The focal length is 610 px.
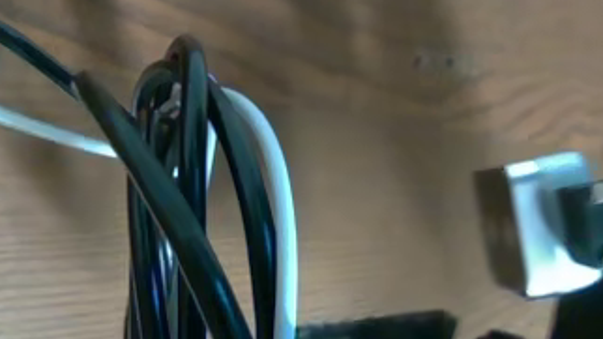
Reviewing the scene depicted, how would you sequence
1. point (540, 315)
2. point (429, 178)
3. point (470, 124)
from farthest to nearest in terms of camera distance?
point (540, 315), point (470, 124), point (429, 178)

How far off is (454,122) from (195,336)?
15.02 inches

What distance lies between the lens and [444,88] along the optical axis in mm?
438

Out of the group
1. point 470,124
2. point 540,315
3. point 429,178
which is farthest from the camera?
point 540,315

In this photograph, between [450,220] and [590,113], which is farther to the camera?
[590,113]

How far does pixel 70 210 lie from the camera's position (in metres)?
0.25

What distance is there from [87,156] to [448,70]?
10.84 inches

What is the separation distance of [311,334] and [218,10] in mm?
157

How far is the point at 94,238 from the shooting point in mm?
256

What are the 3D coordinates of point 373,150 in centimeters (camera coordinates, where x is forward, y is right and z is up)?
(38.8, 4.5, 1.1)

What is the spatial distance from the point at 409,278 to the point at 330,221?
0.338 feet

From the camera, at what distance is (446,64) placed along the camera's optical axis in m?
0.44

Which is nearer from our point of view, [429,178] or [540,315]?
[429,178]

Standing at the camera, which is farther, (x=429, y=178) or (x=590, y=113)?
(x=590, y=113)

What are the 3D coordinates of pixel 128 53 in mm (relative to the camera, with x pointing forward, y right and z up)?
(258, -74, 49)

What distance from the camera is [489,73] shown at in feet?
1.58

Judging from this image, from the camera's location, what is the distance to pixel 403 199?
1.377 feet

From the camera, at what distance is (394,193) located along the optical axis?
41.0 centimetres

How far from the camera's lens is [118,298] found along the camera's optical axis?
0.880ft

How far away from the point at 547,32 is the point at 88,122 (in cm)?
43.2

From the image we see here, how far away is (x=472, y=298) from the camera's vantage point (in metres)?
0.51

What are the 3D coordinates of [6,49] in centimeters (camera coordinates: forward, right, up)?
(22.1, -10.9, 4.4)

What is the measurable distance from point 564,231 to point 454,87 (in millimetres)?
276
